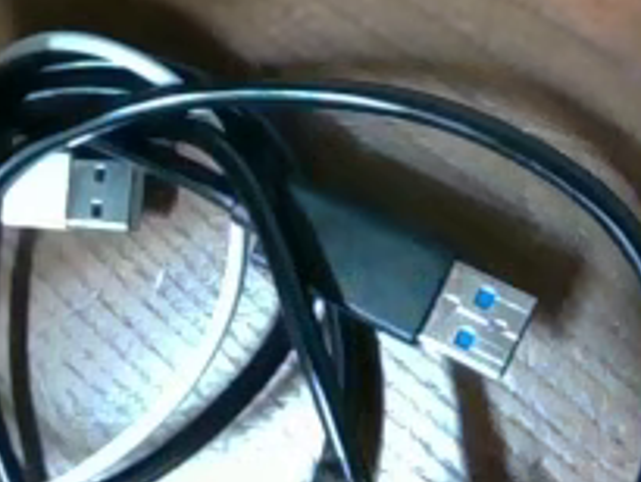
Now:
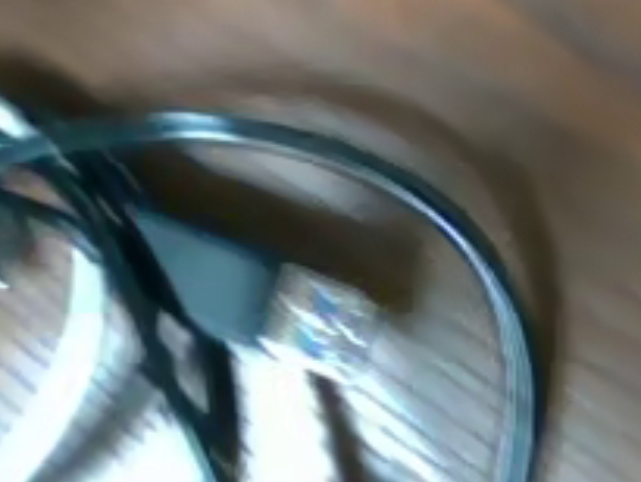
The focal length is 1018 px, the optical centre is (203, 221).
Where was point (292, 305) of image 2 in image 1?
[444, 291]
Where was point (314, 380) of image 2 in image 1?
[454, 368]
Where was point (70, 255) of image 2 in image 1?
[206, 216]
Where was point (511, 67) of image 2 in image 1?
out of view
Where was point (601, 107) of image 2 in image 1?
out of view
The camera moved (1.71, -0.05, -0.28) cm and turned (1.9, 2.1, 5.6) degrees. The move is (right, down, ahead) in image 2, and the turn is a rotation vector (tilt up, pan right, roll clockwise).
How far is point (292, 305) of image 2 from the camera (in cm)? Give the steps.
Match in image 1: (444, 291)
Lens distortion: small
Without the rotation = (444, 291) rotated by (-1.9, -2.1, -5.6) degrees = (413, 302)
Disparity in x = 413 - 292 = 121 px
Pixels from centre = 413 - 203 = 210 px
Depth = (focal length * move right - pixels from centre * move ahead) / disparity = (1018 * 1.71 - 210 * (-0.28)) / 121 = (1740.78 - (-58.8)) / 121 = 1799.58 / 121 = 14.9 cm
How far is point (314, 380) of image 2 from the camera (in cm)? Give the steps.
Match in image 1: (454, 368)
Lens distortion: small
Without the rotation = (454, 368) rotated by (-1.9, -2.1, -5.6) degrees = (431, 378)
Disparity in x = 431 - 314 = 117 px
Pixels from centre = 431 - 203 = 228 px
Depth = (focal length * move right - pixels from centre * move ahead) / disparity = (1018 * 1.71 - 228 * (-0.28)) / 117 = (1740.78 - (-63.84)) / 117 = 1804.62 / 117 = 15.4 cm
